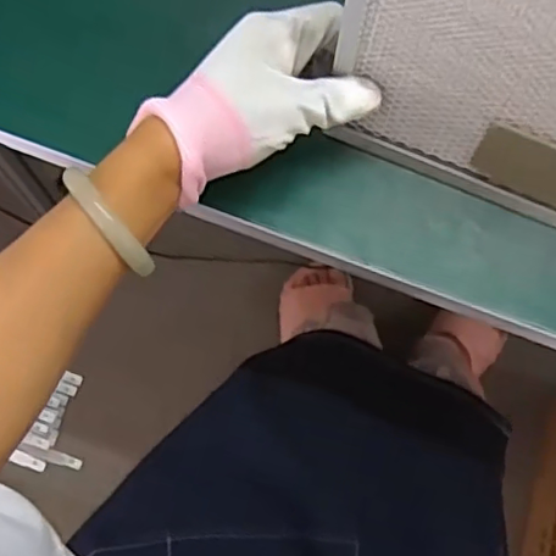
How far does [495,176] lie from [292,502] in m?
0.27

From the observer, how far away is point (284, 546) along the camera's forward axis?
1.650ft

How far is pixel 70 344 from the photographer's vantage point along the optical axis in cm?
34.7

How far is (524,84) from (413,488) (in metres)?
0.33

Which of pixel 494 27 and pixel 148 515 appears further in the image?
pixel 148 515

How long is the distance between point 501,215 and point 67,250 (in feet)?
0.79

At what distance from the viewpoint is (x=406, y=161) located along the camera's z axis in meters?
0.42

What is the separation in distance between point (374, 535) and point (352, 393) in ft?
0.39

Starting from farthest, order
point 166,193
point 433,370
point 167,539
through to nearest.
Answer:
1. point 433,370
2. point 167,539
3. point 166,193

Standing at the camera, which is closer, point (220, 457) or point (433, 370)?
point (220, 457)

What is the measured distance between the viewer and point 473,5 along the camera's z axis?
0.32 meters

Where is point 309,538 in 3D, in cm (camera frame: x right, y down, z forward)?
(2.2, 18.3, 50.2)

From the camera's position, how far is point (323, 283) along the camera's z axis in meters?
1.13

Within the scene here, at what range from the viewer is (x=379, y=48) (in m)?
0.36

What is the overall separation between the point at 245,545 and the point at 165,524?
0.06 m

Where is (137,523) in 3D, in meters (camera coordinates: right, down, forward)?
(-0.100, 0.174, 0.505)

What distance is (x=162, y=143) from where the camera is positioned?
0.36 metres

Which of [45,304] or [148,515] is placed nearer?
[45,304]

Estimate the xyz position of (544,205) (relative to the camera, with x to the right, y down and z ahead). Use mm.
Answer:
(149, -41, 407)

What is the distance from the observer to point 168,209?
14.41 inches

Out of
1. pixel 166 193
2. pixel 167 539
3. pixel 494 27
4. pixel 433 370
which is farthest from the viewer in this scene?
pixel 433 370

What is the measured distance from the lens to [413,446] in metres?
0.59

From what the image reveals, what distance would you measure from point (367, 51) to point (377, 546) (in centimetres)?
33.8
